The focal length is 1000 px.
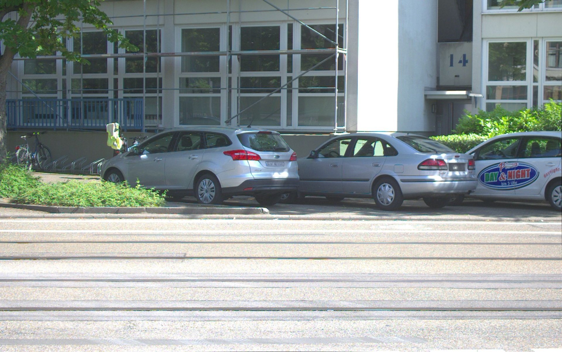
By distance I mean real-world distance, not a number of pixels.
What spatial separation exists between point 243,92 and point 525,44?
11921 mm

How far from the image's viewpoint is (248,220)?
16494 millimetres

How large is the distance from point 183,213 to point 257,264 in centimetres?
607

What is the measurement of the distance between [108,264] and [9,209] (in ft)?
23.7

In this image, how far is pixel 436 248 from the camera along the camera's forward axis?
12449mm

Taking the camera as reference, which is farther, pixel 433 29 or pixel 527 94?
pixel 527 94

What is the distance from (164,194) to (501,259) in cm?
758

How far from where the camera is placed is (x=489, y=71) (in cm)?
3185

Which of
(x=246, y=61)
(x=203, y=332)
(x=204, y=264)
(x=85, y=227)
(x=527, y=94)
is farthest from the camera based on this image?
(x=527, y=94)

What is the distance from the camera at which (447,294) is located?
29.8ft

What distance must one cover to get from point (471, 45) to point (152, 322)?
2668 cm

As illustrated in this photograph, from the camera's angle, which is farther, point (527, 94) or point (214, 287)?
point (527, 94)

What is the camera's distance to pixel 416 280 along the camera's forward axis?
9.85 metres

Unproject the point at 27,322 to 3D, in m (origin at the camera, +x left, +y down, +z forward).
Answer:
(1.94, 1.14, 7.72)

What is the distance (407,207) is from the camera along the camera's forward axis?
18035 mm

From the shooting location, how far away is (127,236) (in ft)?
44.6

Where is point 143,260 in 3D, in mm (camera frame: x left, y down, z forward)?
(1493, 967, 11054)

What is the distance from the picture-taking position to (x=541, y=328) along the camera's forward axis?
7.68 metres

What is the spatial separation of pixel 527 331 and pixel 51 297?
4.06m

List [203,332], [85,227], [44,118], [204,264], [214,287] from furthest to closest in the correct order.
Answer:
[44,118]
[85,227]
[204,264]
[214,287]
[203,332]

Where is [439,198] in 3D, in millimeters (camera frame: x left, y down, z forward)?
(-2911, 461, 18167)

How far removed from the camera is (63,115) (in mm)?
28106
